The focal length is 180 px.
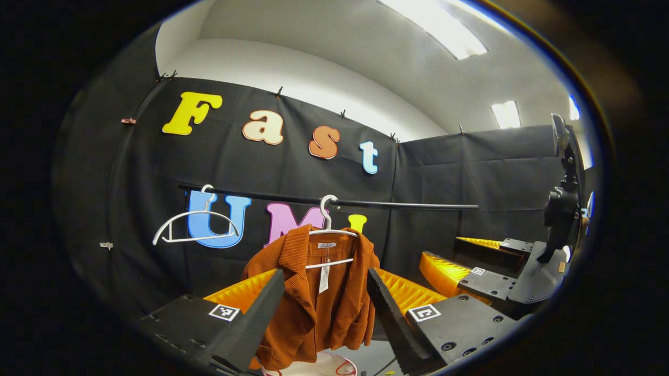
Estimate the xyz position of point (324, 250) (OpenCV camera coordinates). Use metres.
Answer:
(-0.024, 0.170, 0.403)

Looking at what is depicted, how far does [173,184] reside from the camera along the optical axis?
22.87 inches

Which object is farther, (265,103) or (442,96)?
(442,96)

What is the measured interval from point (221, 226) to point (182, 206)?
0.227 metres

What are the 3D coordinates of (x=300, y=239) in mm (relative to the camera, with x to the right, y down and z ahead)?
(-66, 117, 336)

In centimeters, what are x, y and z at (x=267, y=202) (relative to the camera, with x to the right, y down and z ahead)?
(-32.5, 8.0, 82.4)

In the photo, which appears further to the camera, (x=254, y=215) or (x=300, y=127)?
(x=300, y=127)

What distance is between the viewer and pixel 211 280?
590 millimetres

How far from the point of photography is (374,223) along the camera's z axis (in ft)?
3.628

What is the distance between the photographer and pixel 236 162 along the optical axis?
2.573 feet

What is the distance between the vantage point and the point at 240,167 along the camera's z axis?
792mm

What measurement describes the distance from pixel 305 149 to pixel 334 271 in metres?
0.789

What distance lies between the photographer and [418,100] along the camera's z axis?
2092 millimetres

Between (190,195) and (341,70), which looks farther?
(341,70)

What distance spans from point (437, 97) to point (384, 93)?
2.573 feet

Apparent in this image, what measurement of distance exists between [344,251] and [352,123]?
111.2cm

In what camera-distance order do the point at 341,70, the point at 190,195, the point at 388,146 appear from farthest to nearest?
the point at 341,70
the point at 388,146
the point at 190,195

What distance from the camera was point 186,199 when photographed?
24.04 inches

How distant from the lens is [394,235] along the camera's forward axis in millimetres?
1112

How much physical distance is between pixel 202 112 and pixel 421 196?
134.9cm

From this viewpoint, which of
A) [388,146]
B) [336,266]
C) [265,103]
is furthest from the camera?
[388,146]

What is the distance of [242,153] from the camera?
80.9 centimetres

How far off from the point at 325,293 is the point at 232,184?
2.244 ft
